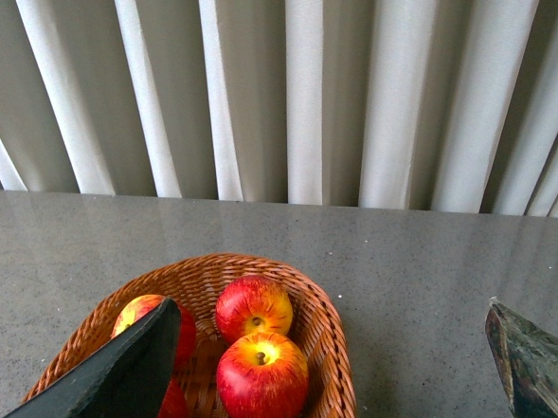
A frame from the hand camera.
Q: Determine the left-right offset of the apple located at 262,370 from the fingertips. In m, please.
A: left by 0.032
Q: Work out whether, in its camera frame, the gripper shifts up or down to point straight at the apple located at 262,370.
A: down
Q: how far ahead of the gripper tips is the apple located at 262,370 along its axis
In m, please. Digits only.
A: 0.110
